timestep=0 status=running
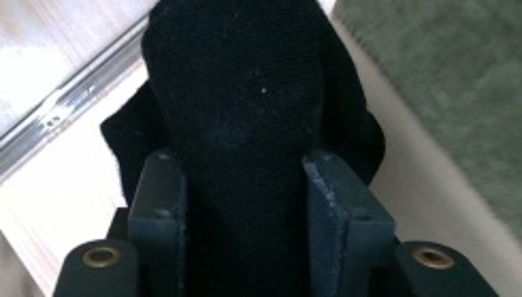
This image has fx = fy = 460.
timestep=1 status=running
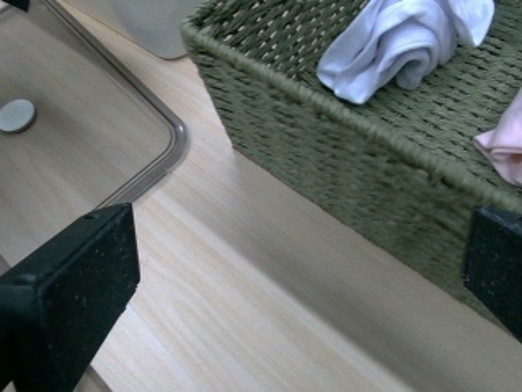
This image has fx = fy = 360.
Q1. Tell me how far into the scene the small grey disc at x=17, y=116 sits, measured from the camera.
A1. 0.322 m

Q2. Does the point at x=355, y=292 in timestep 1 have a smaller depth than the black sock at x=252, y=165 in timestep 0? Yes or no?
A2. No

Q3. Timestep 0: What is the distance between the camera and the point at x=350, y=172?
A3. 0.094 m

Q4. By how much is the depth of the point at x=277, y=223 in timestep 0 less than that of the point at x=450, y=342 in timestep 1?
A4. 0.117 m

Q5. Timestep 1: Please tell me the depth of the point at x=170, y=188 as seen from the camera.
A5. 0.277 m

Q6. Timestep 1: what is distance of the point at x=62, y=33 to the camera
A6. 0.371 m

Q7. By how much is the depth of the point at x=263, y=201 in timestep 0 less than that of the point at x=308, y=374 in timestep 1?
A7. 0.121 m

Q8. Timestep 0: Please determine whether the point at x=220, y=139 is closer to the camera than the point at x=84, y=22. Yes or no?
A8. Yes

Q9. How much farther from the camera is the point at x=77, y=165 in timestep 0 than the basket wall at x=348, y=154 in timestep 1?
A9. 0.034 m

